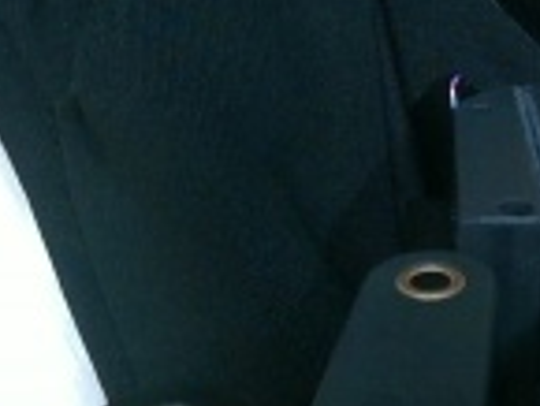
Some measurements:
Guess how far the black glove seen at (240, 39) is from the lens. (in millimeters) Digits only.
110
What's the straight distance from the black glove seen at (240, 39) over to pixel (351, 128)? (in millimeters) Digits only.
20
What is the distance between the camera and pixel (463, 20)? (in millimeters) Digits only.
112
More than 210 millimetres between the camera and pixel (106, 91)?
no
